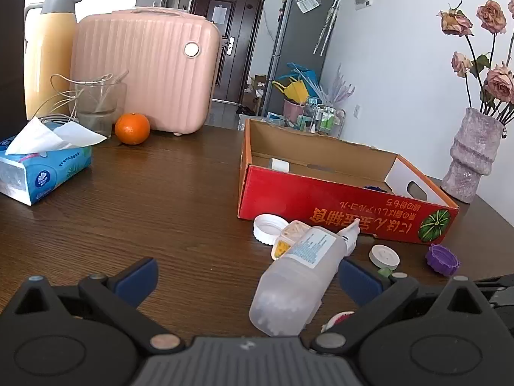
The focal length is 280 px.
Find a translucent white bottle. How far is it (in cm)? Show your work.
Position in the image: (289, 292)
Endpoints: (279, 257), (328, 286)
Span in pixels = sqrt((328 - 279)^2 + (286 - 257)^2) = 57 px
Real span ≈ 3.9 cm
Depth = focal length * real span / span in pixels = 280 * 3.9 / 57 = 19.2 cm
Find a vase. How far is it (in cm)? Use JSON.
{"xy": [475, 146], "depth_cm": 53.8}
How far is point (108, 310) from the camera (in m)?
0.069
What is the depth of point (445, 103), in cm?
96.3
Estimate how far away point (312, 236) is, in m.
0.223
